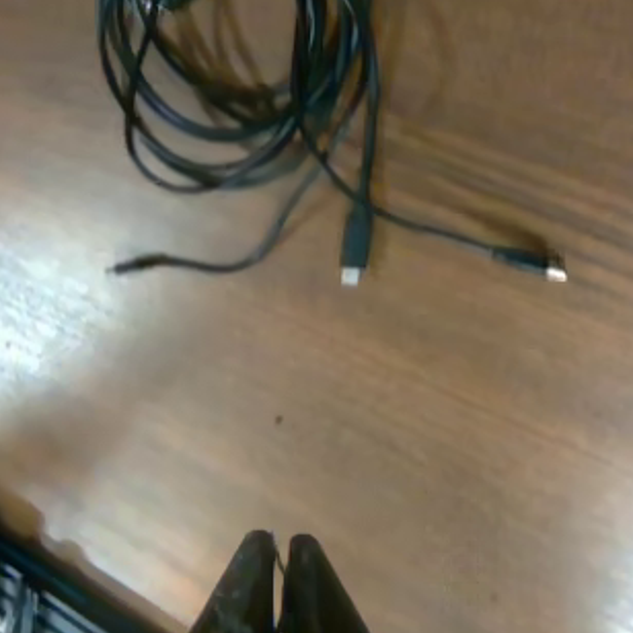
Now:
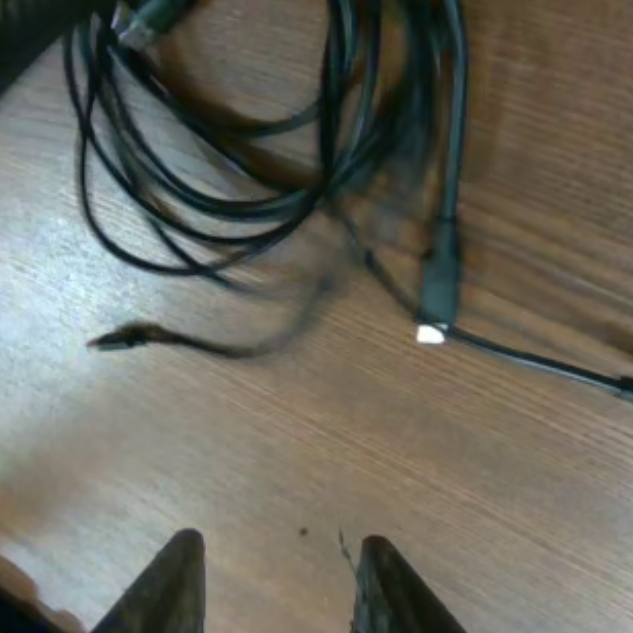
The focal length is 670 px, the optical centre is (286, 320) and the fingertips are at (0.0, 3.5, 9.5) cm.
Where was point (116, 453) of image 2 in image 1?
[125, 373]
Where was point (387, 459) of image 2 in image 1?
[343, 342]
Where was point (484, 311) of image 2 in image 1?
[406, 207]
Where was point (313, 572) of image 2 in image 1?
[286, 457]
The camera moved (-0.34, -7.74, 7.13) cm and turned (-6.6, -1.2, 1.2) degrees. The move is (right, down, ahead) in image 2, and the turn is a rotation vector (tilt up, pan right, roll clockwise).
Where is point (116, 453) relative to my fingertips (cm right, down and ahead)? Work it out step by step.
Same point in image 1: (125, 373)
Lens distortion: small
Corrected for the turn = (125, 373) rotated by (6.6, 1.2, -1.2) degrees = (141, 299)
Parallax in y = 299 - 453 = -154 px
Pixels from centre = 299 - 320 = -21 px
Depth = (focal length * move down - pixels from centre * move ahead) / parallax = (670 * (-7.74) - (-21) * 7.13) / (-154) = (-5185.8 - (-149.73)) / (-154) = -5036.07 / (-154) = 32.7 cm
Right of the camera = (x - centre x) * depth / focal length = (116 - 286) * 32.7 / 670 = -8.3 cm
Down from the camera = (y - centre y) * depth / focal length = (453 - 320) * 32.7 / 670 = 6.5 cm
From the fingertips = (right, down, depth) - fingertips = (-8.3, 6.5, 32.7) - (0.0, 3.5, 9.5) = (-8.3, 3.0, 23.2) cm
Would the fingertips close on that exact spot? no
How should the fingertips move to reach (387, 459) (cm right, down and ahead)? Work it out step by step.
Same point in image 1: (343, 342)
Lens distortion: small
Corrected for the turn = (343, 342) rotated by (6.6, 1.2, -1.2) degrees = (357, 263)
Parallax in y = 263 - 459 = -196 px
Pixels from centre = 263 - 320 = -57 px
Depth = (focal length * move down - pixels from centre * move ahead) / parallax = (670 * (-7.74) - (-57) * 7.13) / (-196) = (-5185.8 - (-406.41)) / (-196) = -4779.39 / (-196) = 24.4 cm
Right of the camera = (x - centre x) * depth / focal length = (387 - 286) * 24.4 / 670 = 3.7 cm
Down from the camera = (y - centre y) * depth / focal length = (459 - 320) * 24.4 / 670 = 5.1 cm
From the fingertips = (right, down, depth) - fingertips = (3.7, 5.1, 24.4) - (0.0, 3.5, 9.5) = (3.7, 1.6, 14.9) cm
Would the fingertips close on that exact spot? no
